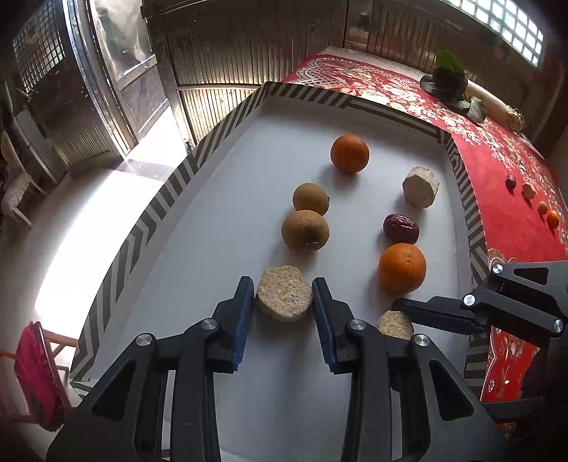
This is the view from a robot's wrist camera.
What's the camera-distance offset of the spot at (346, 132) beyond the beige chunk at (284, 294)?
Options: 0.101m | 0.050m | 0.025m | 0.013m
0.101m
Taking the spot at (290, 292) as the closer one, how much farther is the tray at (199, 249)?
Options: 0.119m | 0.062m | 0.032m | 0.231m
0.032m
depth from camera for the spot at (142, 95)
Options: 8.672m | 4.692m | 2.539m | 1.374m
1.374m
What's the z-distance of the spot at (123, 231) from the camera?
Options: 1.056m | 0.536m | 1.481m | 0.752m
1.056m
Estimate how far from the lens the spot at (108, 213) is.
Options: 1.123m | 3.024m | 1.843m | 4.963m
1.123m
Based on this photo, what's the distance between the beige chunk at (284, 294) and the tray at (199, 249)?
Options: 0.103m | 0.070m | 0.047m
0.070m
